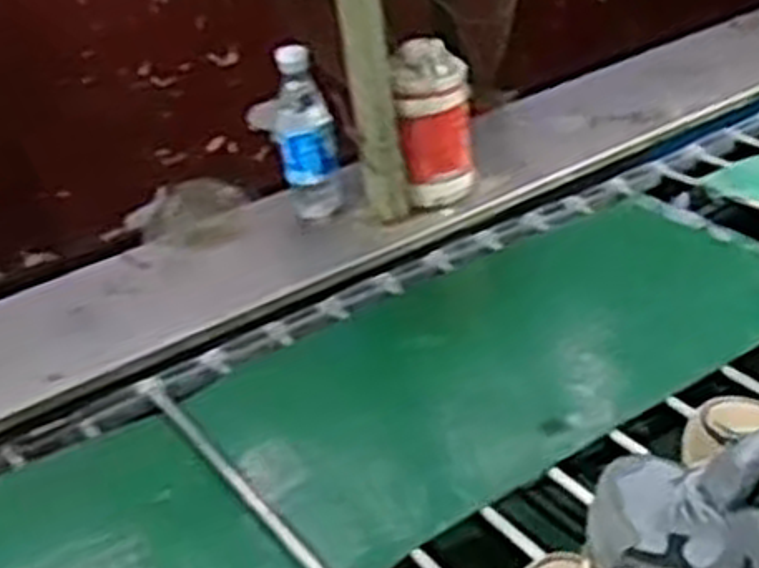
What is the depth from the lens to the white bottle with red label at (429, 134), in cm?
137.1
